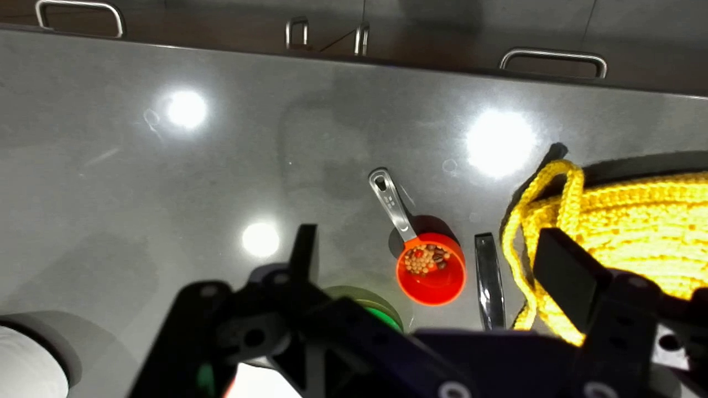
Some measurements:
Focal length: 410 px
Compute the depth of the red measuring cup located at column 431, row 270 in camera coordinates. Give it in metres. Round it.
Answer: 0.39 metres
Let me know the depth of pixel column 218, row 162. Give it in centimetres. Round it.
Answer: 39 centimetres
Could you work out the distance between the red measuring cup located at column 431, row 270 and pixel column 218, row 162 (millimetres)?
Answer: 229 millimetres
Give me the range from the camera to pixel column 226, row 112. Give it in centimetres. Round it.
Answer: 36 centimetres
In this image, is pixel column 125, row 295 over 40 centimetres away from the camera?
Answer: Yes
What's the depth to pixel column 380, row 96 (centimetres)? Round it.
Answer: 34 centimetres
